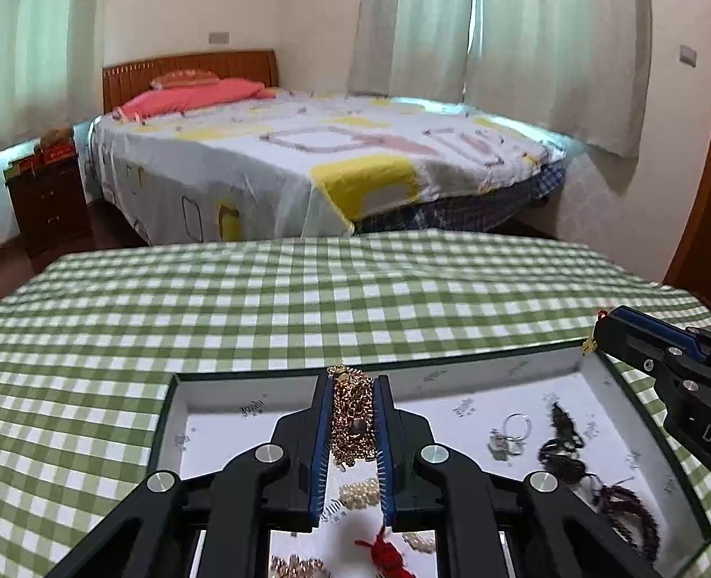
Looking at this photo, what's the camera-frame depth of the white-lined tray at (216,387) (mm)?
208 mm
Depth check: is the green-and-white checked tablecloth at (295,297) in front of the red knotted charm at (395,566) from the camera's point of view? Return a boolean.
false
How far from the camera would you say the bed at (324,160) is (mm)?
522 mm
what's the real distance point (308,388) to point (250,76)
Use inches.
106.7 in
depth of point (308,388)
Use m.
0.220 m
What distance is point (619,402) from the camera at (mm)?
209 mm
